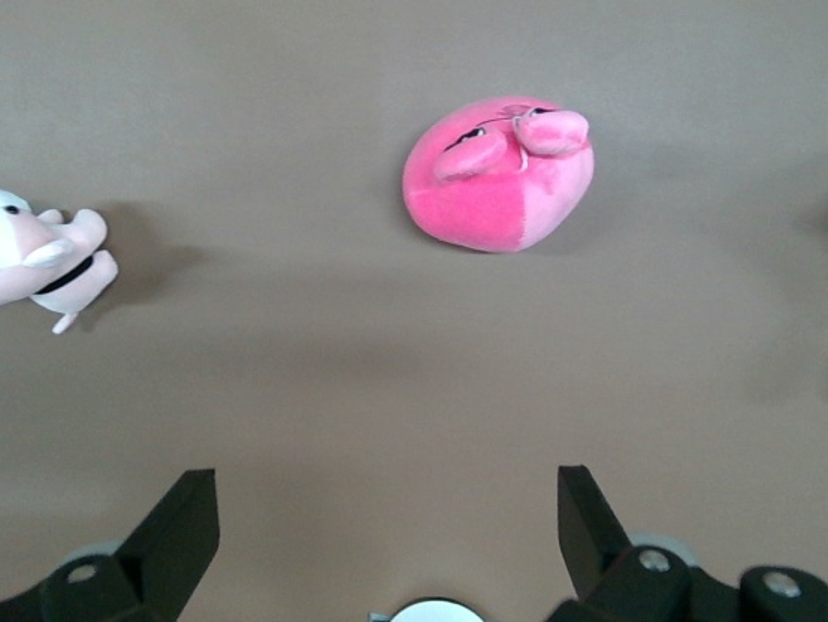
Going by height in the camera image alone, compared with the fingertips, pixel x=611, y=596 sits lower.
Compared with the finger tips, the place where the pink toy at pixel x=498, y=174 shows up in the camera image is higher.
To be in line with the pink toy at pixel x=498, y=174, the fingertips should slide 7.7 cm to the right.
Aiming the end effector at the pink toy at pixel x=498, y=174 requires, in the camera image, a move up.
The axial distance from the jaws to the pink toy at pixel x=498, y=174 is 35.9 cm.
